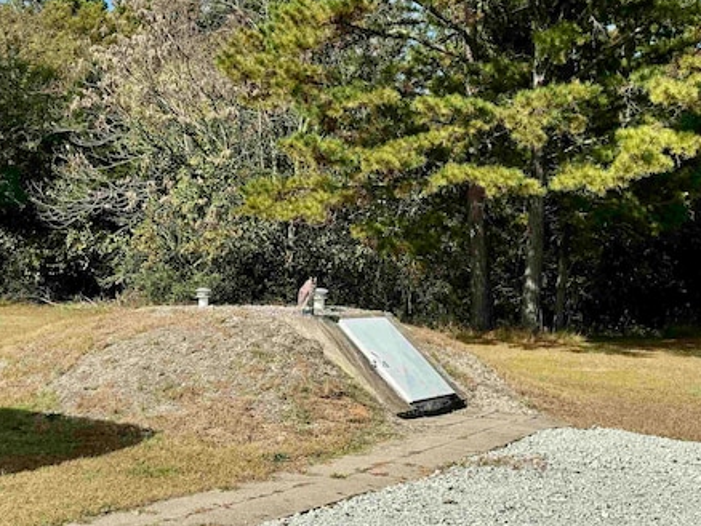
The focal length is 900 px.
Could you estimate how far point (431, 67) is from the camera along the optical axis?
1578 cm

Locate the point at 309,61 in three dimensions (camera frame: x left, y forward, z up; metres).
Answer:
(0.71, 15.69, 3.49)

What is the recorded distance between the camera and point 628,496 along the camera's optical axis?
5108mm

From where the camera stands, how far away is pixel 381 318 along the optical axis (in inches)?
343

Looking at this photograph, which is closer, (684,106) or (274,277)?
(684,106)

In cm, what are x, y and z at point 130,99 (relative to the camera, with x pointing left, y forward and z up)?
(415, 1692, 307)

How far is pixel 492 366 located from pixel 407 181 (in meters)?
5.14

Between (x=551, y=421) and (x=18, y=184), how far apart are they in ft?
55.8

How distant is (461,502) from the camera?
15.8ft

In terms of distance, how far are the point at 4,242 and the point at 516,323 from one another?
11.8m

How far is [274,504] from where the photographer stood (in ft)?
15.4

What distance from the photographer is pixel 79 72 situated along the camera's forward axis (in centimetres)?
2015

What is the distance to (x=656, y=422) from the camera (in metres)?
7.87

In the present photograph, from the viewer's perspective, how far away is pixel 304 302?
8.50m

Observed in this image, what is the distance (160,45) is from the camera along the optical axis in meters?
17.1

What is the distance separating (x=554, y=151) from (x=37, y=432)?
1049cm

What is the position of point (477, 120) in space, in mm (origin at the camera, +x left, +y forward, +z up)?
(-1808, 12931, 2023)

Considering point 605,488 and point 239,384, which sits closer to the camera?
point 605,488

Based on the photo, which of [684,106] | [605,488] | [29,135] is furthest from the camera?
[29,135]

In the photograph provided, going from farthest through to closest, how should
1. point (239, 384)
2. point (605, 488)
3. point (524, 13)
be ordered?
point (524, 13) → point (239, 384) → point (605, 488)

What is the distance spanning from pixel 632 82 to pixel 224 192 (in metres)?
7.18

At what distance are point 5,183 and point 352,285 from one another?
9444 mm

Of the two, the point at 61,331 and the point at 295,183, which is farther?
the point at 295,183
